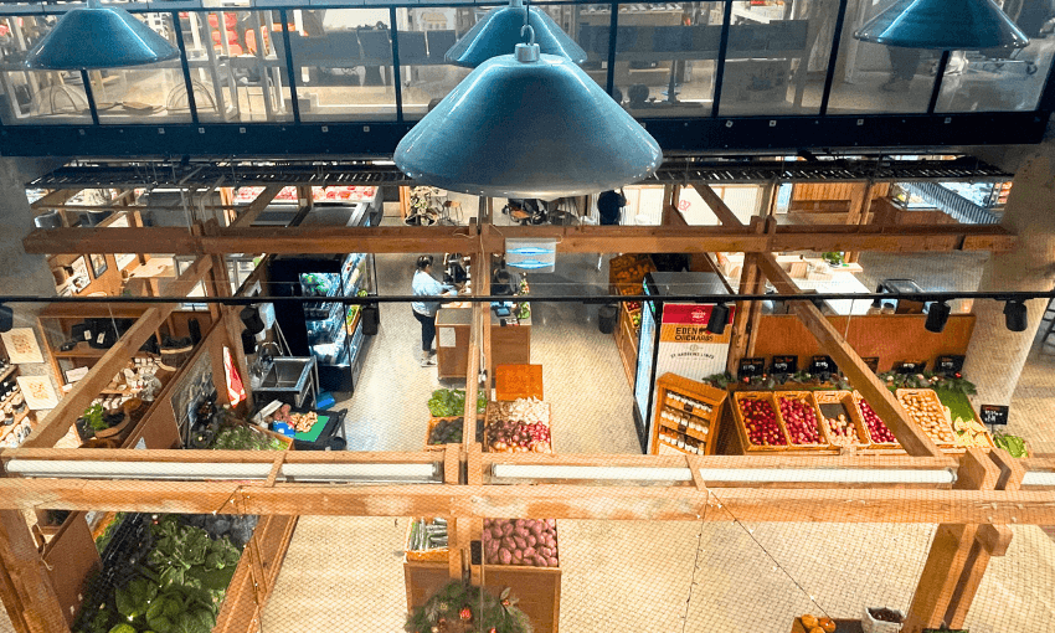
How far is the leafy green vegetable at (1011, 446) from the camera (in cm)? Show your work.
Edge pixels: (993, 441), (1027, 450)
Actual span ≈ 38.7 cm
Apparent span = √((1027 − 993)² + (450 − 441)²) = 35 px
Focal length ≈ 710 px
Distance = focal length × actual span ÷ apparent span = 710 × 38.7 ÷ 35 = 785.1 cm
